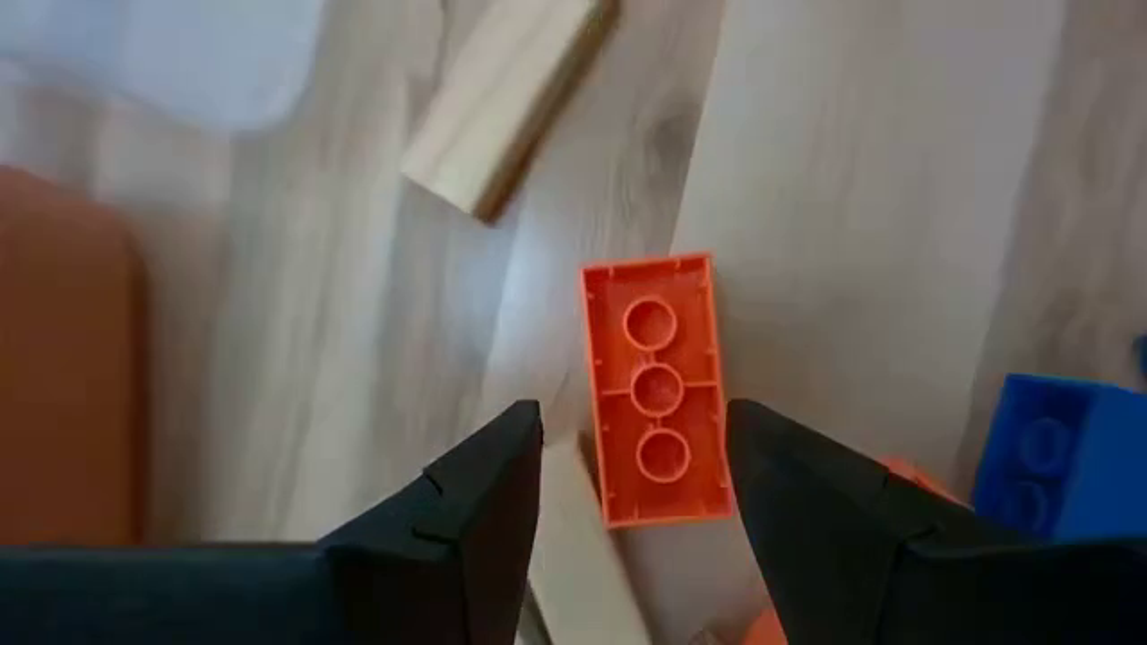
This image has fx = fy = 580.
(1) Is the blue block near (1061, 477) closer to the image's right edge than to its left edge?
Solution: yes
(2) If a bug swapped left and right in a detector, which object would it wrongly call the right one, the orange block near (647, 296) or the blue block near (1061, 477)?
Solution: the orange block
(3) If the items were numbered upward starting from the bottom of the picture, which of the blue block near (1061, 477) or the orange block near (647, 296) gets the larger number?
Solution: the orange block
